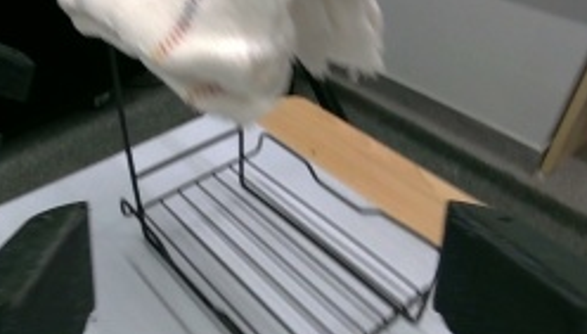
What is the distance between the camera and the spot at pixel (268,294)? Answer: Approximately 382 millimetres.
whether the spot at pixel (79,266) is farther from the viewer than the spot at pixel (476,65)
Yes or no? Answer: No.
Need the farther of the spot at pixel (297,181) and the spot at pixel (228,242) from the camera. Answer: The spot at pixel (297,181).
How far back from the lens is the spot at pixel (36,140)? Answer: Approximately 1564 millimetres.
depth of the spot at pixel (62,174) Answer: Approximately 1451 millimetres.
